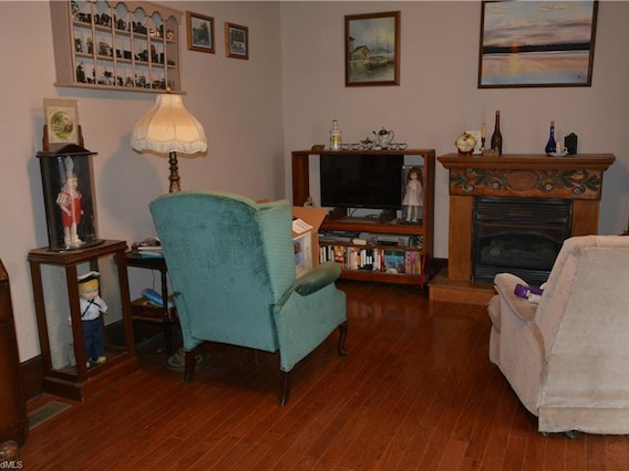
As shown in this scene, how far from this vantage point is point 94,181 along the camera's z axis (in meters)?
3.55

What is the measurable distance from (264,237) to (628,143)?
11.0 ft

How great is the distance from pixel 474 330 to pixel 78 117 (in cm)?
288

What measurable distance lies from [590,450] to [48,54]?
3.33m

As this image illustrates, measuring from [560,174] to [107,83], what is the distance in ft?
10.5

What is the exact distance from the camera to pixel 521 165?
14.4 ft

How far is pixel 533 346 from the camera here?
265 centimetres

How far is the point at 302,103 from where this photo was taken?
5.66 m

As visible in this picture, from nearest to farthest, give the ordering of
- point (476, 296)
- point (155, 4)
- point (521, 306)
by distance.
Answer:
1. point (521, 306)
2. point (155, 4)
3. point (476, 296)

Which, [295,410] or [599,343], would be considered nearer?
[599,343]

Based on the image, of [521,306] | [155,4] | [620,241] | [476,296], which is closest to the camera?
[620,241]

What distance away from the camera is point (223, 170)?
4.82m

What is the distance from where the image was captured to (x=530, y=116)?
4.83 metres

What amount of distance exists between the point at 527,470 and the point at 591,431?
425mm

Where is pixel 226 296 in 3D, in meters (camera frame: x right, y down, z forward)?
(-0.45, 0.31, 2.99)

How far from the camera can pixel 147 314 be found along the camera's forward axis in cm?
367

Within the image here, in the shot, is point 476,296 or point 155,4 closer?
point 155,4

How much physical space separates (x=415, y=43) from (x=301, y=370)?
315 centimetres

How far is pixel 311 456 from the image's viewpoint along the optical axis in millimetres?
2560

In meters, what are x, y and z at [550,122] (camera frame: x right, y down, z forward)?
(1.94, -0.93, 4.75)

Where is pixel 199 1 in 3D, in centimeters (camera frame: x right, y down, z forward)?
(-86, -176, 443)

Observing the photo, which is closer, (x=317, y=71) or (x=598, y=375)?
(x=598, y=375)

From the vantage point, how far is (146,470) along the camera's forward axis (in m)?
2.47
